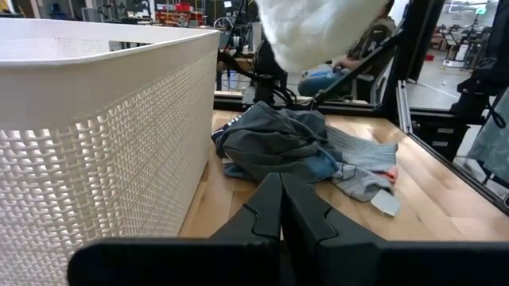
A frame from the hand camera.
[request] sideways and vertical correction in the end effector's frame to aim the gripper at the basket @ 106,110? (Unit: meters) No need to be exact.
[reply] 0.08 m left, then 0.03 m up
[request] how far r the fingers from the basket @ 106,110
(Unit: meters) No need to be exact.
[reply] 0.09 m
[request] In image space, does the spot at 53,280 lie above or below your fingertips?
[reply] below
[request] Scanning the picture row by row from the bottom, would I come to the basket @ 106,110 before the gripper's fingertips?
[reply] no
